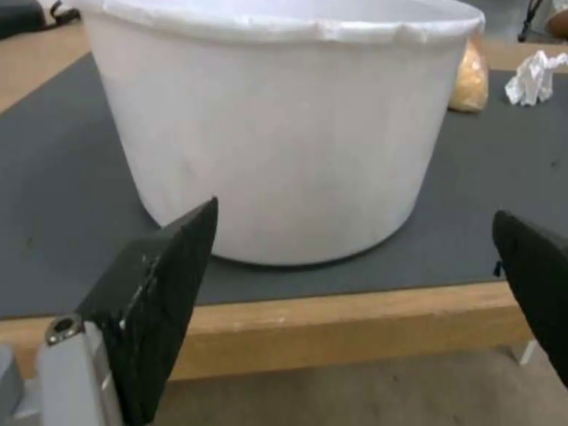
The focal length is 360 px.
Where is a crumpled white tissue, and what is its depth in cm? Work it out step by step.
Pixel: (536, 76)
Endpoints: (522, 62), (552, 86)
Size in the image = sqrt((552 - 522)^2 + (86 - 62)^2) = 38 px
Physical size: about 4.7 cm
Depth = focal length * physical size / size in the image = 360 * 4.7 / 38 = 44.5 cm
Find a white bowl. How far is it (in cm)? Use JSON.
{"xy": [276, 109], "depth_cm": 15.1}
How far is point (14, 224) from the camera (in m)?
0.197
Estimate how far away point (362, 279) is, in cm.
19.5
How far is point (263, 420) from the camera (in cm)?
103.4
